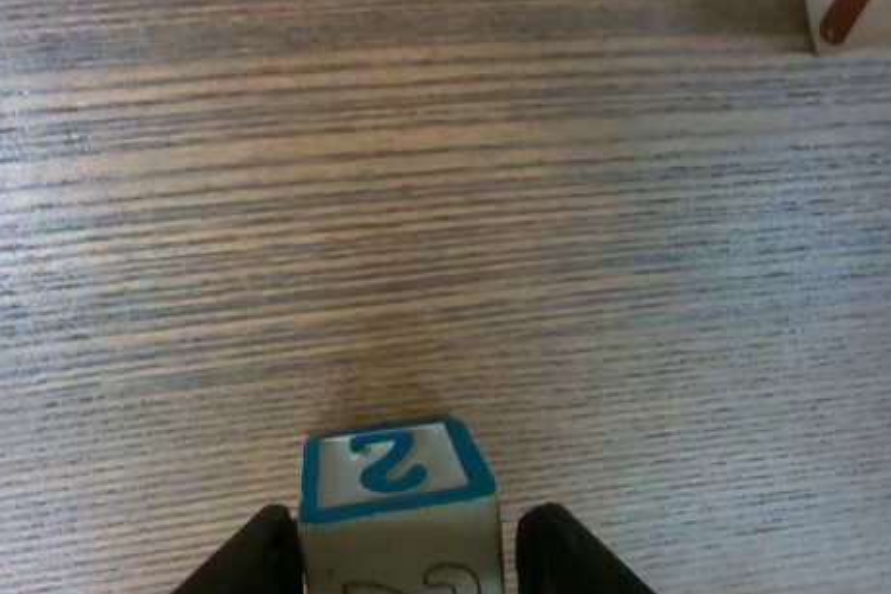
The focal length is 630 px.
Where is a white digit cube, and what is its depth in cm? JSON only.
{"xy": [399, 519], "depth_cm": 8.8}
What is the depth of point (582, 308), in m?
0.118
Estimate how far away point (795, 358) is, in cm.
12.7
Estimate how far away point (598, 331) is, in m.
0.120
